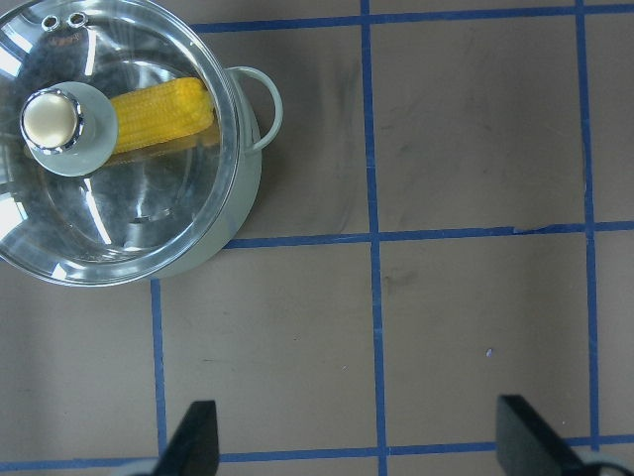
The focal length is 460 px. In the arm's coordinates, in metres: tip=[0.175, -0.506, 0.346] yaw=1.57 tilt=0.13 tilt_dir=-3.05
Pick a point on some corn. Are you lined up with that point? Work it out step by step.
Corn: at (168, 111)
Spot straight below the gripper: (335, 301)
Gap right in the picture ≈ -0.147 m
Gap up in the picture ≈ 0.181 m
Picture right, in the arm's axes = (cos(yaw), sin(yaw)) = (cos(1.57), sin(1.57)) = (0.001, 1.000)
Picture up, in the arm's axes = (-sin(yaw), cos(yaw)) = (-1.000, 0.001)
Move = gap right · picture right + gap up · picture up = -0.147 · (0.001, 1.000) + 0.181 · (-1.000, 0.001) = (-0.181, -0.147) m
Target = tip + move = (0.175, -0.506) + (-0.181, -0.147) = (-0.006, -0.653) m
Length of the move = √((-0.181)² + (-0.147)²) = 0.233 m
Lined up (within 0.02 m)? 0.233 ≥ 0.02, so no
